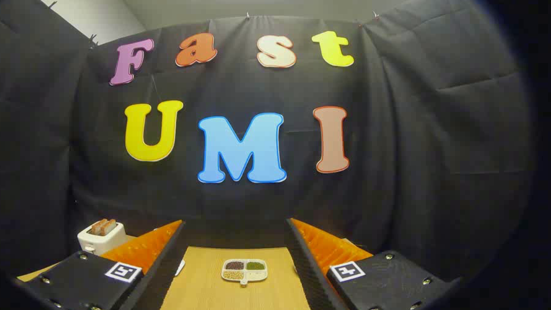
[request] depth from camera for the white toaster at [99, 241]
(in centimeters)
[reply] 38.0
[request] What depth would a depth sensor at the camera report for the spot at [248, 45], in centimeters?
[reply] 78.5
[request] What's the range from the camera to the spot at [236, 140], in centimeters?
[reply] 76.5
[request] How far does the white toaster at [99, 241] sit from the spot at [248, 45], in centimeters?
[reply] 107.5
[request] How far apart are the spot at [399, 184] and the spot at [236, 140] in real space, point to point, in centimeters?
[reply] 74.8
